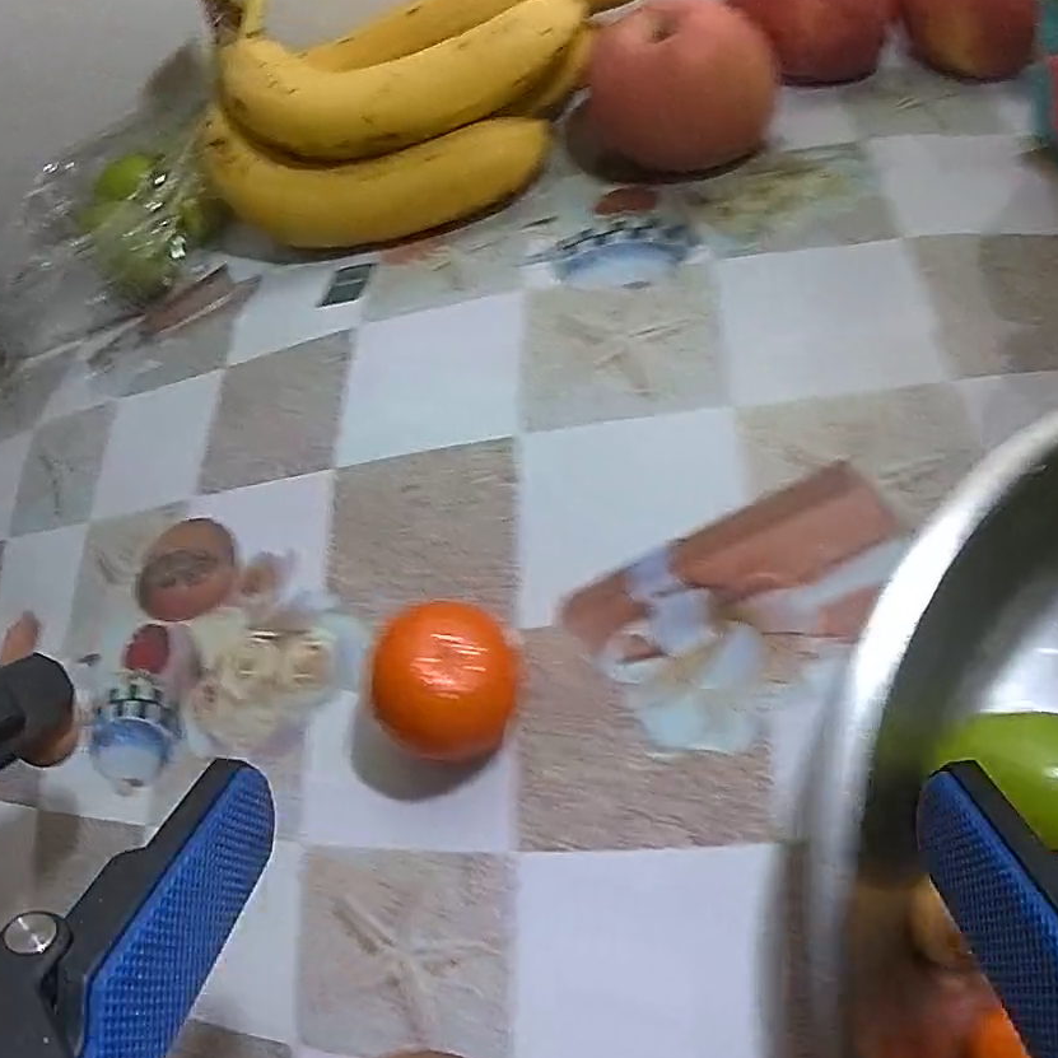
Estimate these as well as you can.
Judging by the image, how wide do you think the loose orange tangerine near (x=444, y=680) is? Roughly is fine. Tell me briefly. Somewhere near 38 mm.
